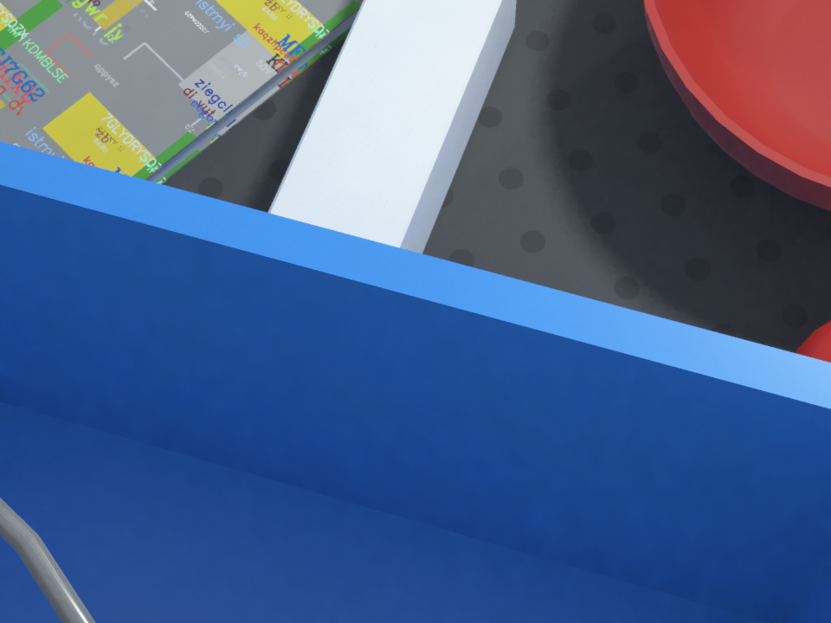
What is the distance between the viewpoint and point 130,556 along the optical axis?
0.51 meters

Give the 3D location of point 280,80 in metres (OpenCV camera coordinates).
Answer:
(-0.045, -0.077, 0.569)

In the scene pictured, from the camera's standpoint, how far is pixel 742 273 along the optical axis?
0.54 m

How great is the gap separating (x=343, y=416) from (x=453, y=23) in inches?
5.92

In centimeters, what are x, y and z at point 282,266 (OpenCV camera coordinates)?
(-2.8, -1.0, 36.1)

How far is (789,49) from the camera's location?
569 mm

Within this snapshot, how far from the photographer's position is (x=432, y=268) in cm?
35.7

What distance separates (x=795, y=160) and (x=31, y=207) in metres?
0.27

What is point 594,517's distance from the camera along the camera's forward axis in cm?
45.3

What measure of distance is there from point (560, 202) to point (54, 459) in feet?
0.58

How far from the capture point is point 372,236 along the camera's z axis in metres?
0.50

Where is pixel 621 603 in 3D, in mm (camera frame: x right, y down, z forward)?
(60, 85, 498)

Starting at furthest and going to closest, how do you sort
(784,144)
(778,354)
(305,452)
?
(784,144)
(305,452)
(778,354)

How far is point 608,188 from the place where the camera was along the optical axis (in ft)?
1.82

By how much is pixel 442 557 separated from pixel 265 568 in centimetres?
5.2

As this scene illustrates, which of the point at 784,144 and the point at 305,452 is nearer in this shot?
the point at 305,452

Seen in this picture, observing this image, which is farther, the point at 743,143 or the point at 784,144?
the point at 784,144

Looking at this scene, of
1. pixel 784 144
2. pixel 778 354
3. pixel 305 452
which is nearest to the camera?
pixel 778 354

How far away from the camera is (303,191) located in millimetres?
509

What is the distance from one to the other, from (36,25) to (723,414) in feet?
1.00

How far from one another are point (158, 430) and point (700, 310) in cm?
17.1

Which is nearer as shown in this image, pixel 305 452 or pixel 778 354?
pixel 778 354

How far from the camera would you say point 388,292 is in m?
0.36
